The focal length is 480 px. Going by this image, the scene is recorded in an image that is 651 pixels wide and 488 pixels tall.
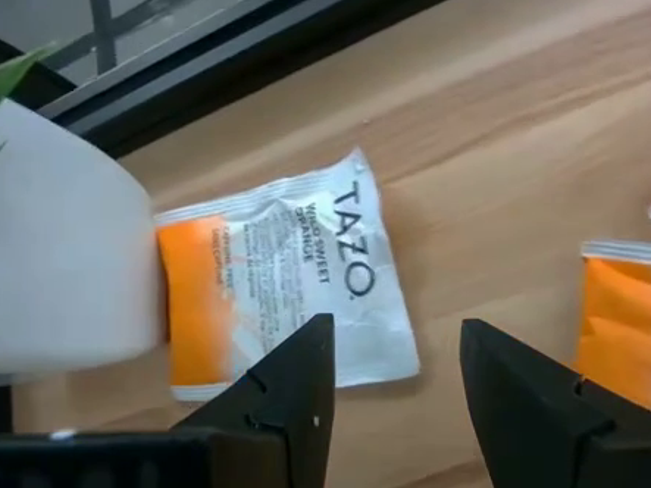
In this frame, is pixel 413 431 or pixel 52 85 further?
pixel 52 85

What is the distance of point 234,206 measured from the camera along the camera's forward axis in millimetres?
161

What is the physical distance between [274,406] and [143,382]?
0.383 feet

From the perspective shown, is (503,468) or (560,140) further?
(560,140)

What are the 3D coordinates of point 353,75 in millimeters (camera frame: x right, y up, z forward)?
(10, 56, 160)

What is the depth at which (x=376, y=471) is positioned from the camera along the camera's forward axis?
5.08 inches

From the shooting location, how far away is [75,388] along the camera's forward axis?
0.177 metres

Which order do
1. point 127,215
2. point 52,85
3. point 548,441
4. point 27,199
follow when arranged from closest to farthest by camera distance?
point 548,441 < point 27,199 < point 127,215 < point 52,85

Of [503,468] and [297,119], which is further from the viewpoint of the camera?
[297,119]

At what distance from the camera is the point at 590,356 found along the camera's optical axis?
11.0 centimetres

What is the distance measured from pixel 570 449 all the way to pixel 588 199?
3.26 inches

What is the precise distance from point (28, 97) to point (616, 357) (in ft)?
0.733

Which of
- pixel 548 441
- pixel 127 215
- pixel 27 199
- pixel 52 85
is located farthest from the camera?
pixel 52 85

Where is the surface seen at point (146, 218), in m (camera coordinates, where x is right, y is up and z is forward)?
(-0.058, 0.008, 0.160)

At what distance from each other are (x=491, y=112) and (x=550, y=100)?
0.054 feet

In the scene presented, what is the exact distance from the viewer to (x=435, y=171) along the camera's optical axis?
140mm

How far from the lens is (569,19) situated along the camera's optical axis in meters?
0.136

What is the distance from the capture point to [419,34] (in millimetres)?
154

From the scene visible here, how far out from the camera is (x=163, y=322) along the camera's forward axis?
0.536 ft

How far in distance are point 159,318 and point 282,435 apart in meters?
0.112

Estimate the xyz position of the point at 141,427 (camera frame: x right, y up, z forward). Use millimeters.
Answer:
(-61, -61, 162)

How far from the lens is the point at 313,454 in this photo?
0.080m

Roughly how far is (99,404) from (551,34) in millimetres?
192
